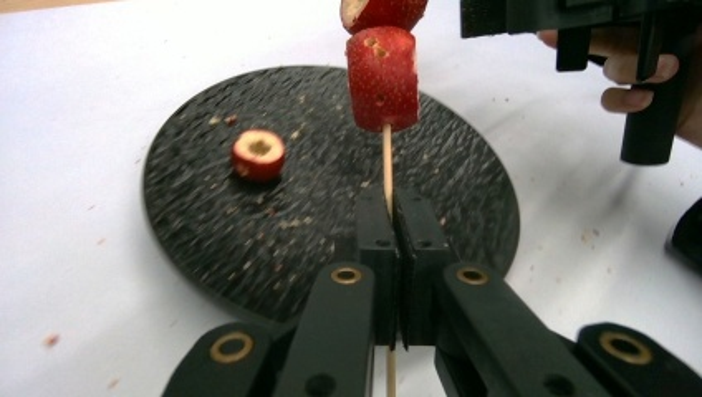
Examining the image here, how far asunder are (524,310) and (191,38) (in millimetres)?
342

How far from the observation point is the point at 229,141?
216 mm

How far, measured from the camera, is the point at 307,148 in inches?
9.07

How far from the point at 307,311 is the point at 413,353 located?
0.120 metres

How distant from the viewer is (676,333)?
0.195m

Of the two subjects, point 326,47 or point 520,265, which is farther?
point 326,47

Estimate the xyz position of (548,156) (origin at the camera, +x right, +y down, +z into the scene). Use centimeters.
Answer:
(15.9, -3.4, 28.8)

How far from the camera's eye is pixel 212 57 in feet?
0.979

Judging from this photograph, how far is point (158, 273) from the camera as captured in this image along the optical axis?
16.9cm

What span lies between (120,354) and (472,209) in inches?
7.32

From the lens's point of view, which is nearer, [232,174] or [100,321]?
[100,321]

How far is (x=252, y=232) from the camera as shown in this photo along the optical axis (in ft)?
0.583

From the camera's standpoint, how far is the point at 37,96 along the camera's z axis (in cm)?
23.3

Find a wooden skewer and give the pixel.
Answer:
(386, 169)

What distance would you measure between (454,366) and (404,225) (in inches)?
1.25

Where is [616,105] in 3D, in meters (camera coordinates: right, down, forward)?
(0.152, -0.054, 0.204)

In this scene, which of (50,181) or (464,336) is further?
(50,181)

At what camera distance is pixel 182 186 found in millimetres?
182
